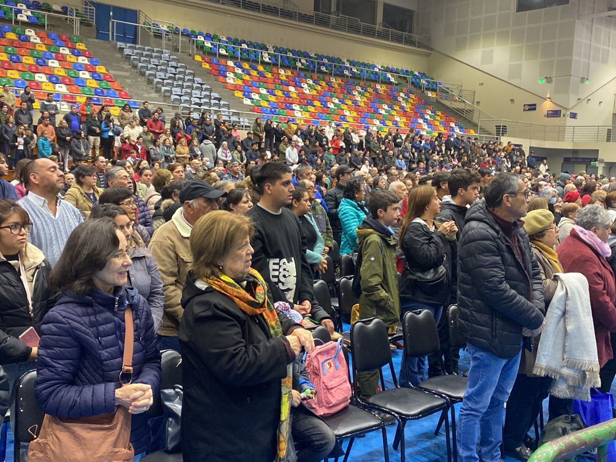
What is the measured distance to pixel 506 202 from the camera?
2.91 metres

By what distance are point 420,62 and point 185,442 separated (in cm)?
2947

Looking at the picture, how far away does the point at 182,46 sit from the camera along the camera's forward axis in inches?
792

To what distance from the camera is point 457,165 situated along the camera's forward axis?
18715mm

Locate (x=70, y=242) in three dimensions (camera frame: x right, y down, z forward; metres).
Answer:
(-0.90, 0.04, 2.04)

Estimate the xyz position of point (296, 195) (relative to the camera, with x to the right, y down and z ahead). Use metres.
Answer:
(-0.09, -0.28, 4.22)

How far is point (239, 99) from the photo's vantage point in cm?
1881

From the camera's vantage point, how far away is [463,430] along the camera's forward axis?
3.00 m

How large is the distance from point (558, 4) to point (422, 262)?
2460cm

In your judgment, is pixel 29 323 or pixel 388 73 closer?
pixel 29 323

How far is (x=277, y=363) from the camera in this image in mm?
1953

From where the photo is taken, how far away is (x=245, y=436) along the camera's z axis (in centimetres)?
198

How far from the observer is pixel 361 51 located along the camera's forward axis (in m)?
26.3

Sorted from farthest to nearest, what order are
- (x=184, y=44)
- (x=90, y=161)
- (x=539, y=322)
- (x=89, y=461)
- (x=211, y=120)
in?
(x=184, y=44), (x=211, y=120), (x=90, y=161), (x=539, y=322), (x=89, y=461)

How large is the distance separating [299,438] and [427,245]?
200 centimetres

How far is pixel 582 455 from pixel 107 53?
59.6 feet

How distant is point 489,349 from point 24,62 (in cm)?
1580

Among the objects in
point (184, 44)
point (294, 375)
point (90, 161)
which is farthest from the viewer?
point (184, 44)

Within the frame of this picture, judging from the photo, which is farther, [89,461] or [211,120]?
[211,120]

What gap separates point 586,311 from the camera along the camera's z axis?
10.2ft

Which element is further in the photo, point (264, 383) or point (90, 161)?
point (90, 161)

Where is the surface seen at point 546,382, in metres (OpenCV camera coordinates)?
(1.53, 0.97, 3.46)

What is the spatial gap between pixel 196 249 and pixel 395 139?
17427 millimetres
